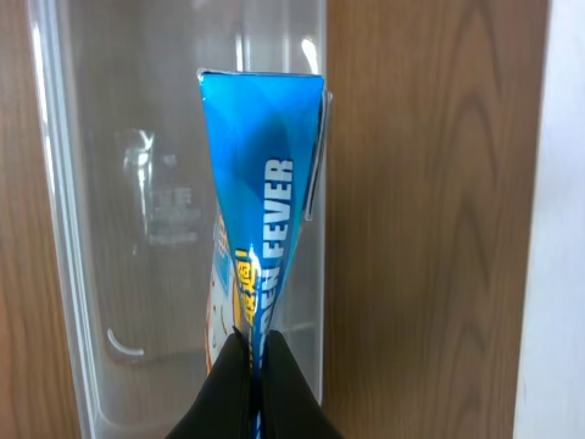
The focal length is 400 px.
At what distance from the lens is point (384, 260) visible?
1.234ft

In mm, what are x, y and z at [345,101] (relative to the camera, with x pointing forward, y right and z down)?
(328, 43, -96)

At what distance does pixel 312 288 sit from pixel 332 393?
0.360ft

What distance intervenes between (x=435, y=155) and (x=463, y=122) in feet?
0.15

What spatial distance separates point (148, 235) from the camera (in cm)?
27.2

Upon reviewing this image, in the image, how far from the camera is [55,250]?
0.25 m

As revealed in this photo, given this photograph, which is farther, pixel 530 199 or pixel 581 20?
pixel 530 199

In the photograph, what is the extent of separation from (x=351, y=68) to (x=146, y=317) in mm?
252

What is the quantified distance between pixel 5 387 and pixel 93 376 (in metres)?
0.06

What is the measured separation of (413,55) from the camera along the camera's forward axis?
1.153 ft

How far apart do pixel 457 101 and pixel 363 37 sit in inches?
4.64

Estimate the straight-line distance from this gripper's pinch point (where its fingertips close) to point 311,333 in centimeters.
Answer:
26.7

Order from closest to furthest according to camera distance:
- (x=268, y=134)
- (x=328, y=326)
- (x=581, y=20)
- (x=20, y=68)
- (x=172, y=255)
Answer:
(x=268, y=134) < (x=20, y=68) < (x=172, y=255) < (x=328, y=326) < (x=581, y=20)

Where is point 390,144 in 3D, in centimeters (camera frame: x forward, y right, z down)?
(35.7, 8.5, -6.6)

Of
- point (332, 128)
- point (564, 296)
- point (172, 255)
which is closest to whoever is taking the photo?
point (172, 255)

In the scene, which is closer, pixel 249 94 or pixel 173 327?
pixel 249 94

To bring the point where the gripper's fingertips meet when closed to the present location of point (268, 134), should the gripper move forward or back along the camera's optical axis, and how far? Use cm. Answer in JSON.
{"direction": "back", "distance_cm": 2.1}

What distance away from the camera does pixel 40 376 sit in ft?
0.83

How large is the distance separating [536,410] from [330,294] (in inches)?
12.58

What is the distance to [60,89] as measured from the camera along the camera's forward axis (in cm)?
23.2

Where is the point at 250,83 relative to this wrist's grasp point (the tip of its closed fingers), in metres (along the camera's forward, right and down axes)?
(-0.020, 0.001, -0.060)

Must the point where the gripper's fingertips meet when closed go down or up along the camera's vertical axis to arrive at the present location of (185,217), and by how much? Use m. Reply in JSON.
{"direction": "up", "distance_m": 0.036}

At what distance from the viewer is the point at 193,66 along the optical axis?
267 millimetres

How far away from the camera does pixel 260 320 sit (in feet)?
0.25

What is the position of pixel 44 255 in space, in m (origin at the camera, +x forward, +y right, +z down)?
(0.243, -0.162, 0.024)

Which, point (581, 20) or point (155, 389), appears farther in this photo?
point (581, 20)

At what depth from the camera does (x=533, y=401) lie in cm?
48.7
